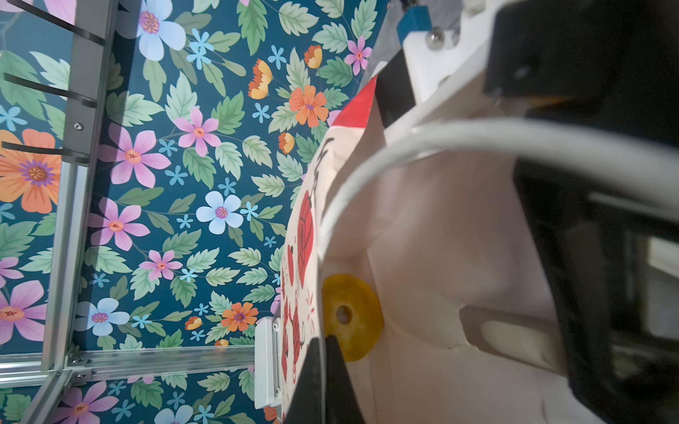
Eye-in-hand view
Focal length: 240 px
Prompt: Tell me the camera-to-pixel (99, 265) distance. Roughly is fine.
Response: around 43 centimeters

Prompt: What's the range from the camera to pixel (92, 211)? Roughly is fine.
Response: around 40 centimeters

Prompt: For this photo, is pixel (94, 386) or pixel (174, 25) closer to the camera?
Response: pixel (174, 25)

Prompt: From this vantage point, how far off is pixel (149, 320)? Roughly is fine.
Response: around 50 centimeters

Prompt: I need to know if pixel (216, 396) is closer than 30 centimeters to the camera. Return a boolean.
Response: false

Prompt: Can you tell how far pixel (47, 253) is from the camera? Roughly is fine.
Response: around 39 centimeters

